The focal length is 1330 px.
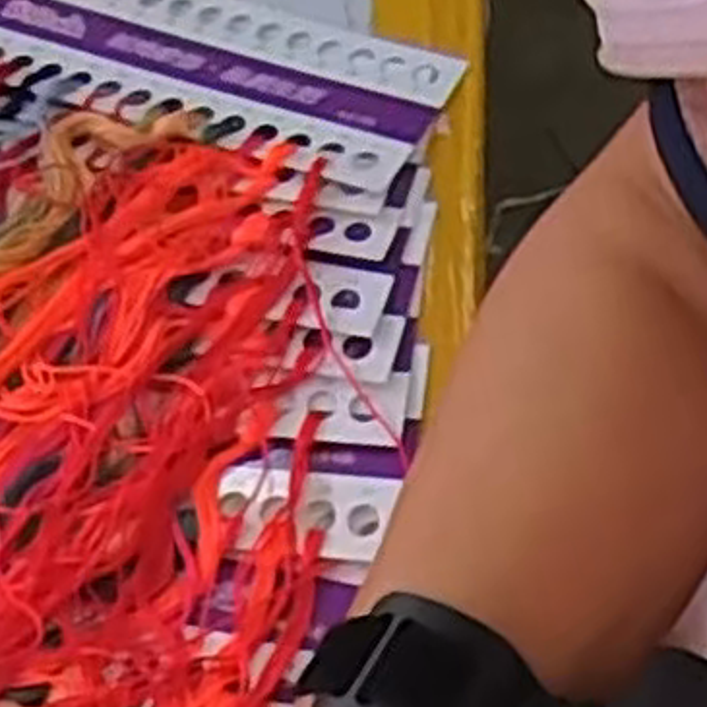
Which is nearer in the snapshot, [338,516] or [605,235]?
[605,235]

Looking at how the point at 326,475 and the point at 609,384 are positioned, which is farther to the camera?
the point at 326,475

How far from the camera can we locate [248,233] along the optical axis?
1.528 feet

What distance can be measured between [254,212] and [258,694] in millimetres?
184

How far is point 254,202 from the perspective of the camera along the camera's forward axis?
0.48m

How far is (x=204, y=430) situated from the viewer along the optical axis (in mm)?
410

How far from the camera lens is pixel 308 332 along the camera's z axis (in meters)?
0.44

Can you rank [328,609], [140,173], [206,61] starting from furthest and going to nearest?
[206,61], [140,173], [328,609]

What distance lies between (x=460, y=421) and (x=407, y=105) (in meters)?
0.21

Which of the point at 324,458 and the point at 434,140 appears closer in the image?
the point at 324,458

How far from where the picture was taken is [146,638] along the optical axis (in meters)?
0.38

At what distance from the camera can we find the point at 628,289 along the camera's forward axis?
33.6cm

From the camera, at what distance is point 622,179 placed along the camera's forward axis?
13.56 inches

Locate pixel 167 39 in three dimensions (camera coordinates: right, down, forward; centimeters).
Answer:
(-7.5, -12.6, 53.9)

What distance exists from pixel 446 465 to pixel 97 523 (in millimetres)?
122

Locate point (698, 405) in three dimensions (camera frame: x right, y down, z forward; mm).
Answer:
(86, 13, 336)

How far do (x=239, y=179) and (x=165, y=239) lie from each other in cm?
4.1

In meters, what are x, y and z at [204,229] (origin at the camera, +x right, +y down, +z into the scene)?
(-0.052, -0.043, 0.464)

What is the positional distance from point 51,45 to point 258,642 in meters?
0.28

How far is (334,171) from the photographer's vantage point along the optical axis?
48.3 centimetres

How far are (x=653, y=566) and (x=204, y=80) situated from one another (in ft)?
0.94

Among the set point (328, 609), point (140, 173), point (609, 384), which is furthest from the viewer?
point (140, 173)

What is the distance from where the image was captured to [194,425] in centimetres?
41.2
